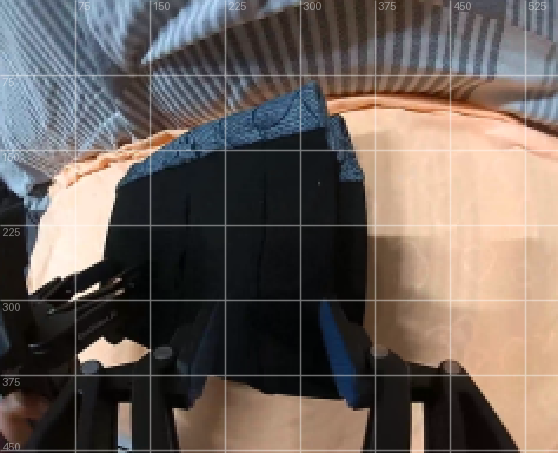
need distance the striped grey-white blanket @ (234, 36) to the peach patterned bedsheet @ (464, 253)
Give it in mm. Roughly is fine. approximately 245 millimeters
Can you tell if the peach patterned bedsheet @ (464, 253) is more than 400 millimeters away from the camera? no
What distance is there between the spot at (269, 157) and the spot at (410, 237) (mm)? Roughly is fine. approximately 120 millimeters
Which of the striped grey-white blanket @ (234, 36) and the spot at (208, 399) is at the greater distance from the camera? the spot at (208, 399)
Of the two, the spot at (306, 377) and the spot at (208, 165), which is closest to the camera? the spot at (306, 377)
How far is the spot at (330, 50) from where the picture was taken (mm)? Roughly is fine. approximately 170 millimeters
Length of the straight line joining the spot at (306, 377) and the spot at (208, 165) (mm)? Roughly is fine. approximately 157 millimeters
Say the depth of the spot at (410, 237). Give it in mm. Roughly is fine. approximately 179 millimeters
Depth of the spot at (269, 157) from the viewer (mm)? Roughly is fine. approximately 156 millimeters
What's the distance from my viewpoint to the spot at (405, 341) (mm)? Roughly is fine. approximately 161 millimeters
